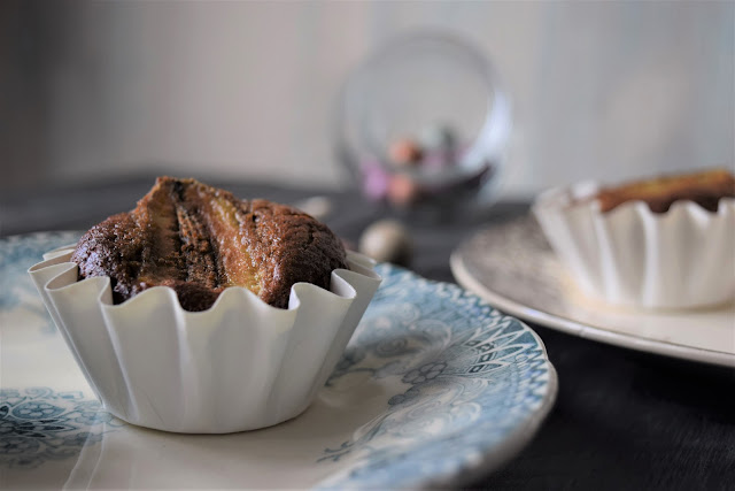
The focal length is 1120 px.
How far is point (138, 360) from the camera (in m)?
0.28
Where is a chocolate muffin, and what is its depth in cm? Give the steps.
Pixel: (209, 246)
Edges: (78, 244), (345, 253)
Span in pixels = sqrt((345 - 78)^2 + (253 - 244)^2) = 267 px
Real span ≈ 7.2 cm
Distance from the camera = focal length * real span / span in pixels = 1120 * 7.2 / 267 = 30.2 cm
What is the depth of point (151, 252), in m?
0.30
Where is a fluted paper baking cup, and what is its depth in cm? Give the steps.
Pixel: (204, 348)
Edges: (67, 342), (342, 348)
Span in pixels = sqrt((342 - 67)^2 + (348 - 342)^2) = 275 px
Real span ≈ 7.0 cm
Distance from the camera = focal length * real span / span in pixels = 1120 * 7.0 / 275 = 28.5 cm
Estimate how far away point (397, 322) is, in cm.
34.7
